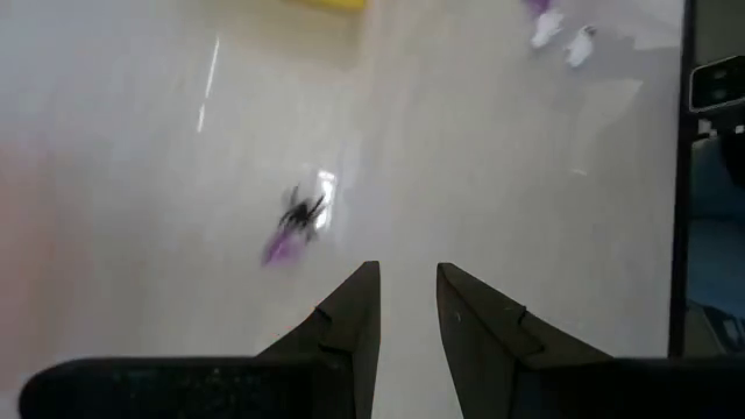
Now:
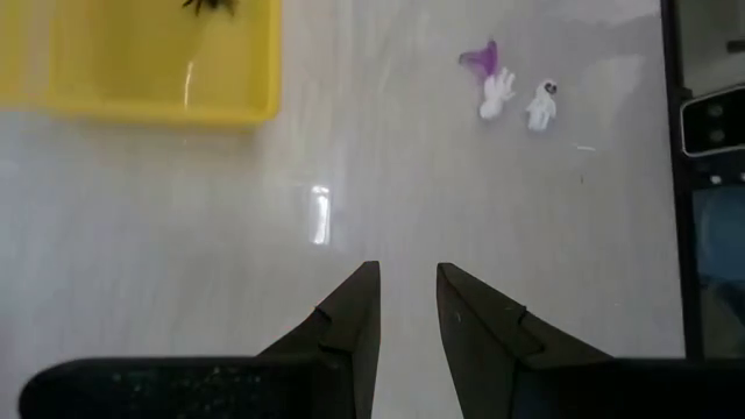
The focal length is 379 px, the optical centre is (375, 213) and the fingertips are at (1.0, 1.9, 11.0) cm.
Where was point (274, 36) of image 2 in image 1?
out of view
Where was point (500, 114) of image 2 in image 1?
[547, 44]
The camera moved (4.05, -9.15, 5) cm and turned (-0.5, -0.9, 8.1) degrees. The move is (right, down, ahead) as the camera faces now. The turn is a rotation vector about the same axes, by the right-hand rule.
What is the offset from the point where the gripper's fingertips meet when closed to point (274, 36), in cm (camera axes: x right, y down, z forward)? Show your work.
Same point in image 1: out of view, so can't triangulate
Depth ≈ 15.5 cm
Right of the camera = (x - centre x) * depth / focal length = (274 - 375) * 15.5 / 379 = -4.1 cm
Down from the camera = (y - centre y) * depth / focal length = (36 - 213) * 15.5 / 379 = -7.2 cm
Offset = (right, down, depth) - fingertips = (-4.1, -7.2, 15.5) - (1.0, 1.9, 11.0) = (-5.1, -9.1, 4.5) cm
Between the fingers? no
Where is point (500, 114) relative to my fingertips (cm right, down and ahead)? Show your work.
Same point in image 1: (547, 44)
Lens distortion: small
Corrected for the turn = (547, 44) rotated by (0.5, 0.9, -8.1) degrees = (529, 16)
Parallax in y = 16 - 114 = -98 px
Pixels from centre = 16 - 213 = -197 px
Depth = (focal length * move down - pixels from centre * move ahead) / parallax = (379 * (-9.15) - (-197) * 5) / (-98) = (-3467.85 - (-985)) / (-98) = -2482.85 / (-98) = 25.3 cm
Right of the camera = (x - centre x) * depth / focal length = (500 - 375) * 25.3 / 379 = 8.3 cm
Down from the camera = (y - centre y) * depth / focal length = (114 - 213) * 25.3 / 379 = -6.6 cm
Offset = (right, down, depth) - fingertips = (8.3, -6.6, 25.3) - (1.0, 1.9, 11.0) = (7.3, -8.5, 14.3) cm
Between the fingers? no
